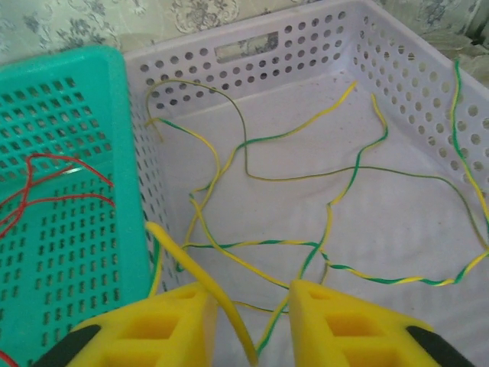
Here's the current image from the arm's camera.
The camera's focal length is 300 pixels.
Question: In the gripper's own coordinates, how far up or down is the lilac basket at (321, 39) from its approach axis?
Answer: Up 7.4 centimetres.

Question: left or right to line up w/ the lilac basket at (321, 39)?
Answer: Right.

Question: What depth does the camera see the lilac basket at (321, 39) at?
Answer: 31.9 centimetres.

